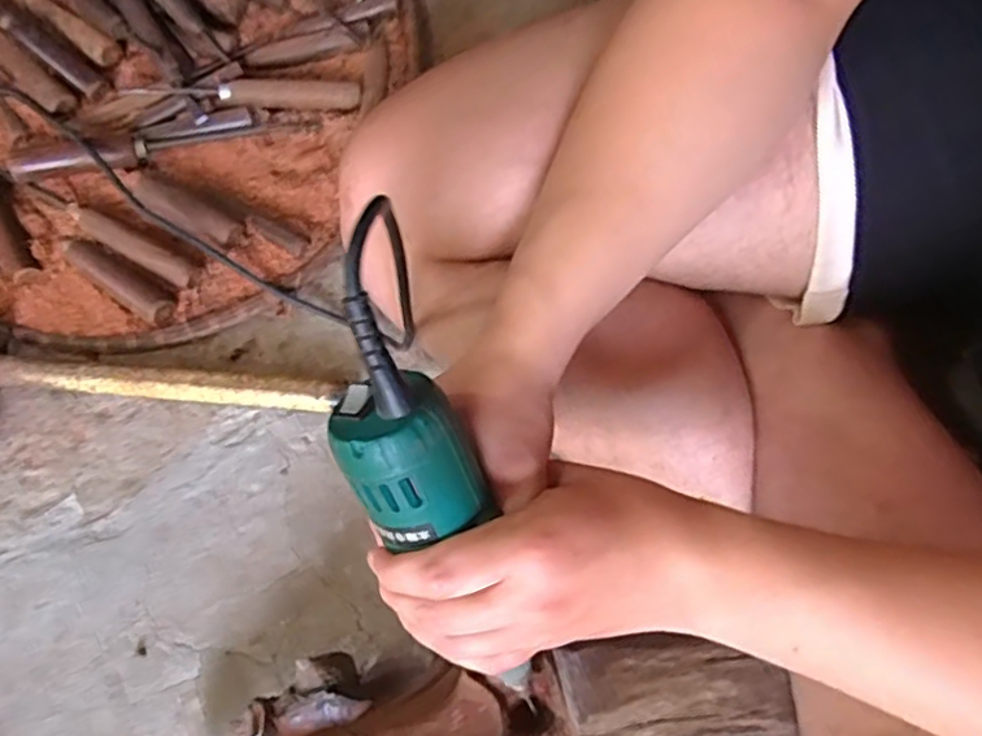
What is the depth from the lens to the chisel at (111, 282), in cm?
61.2
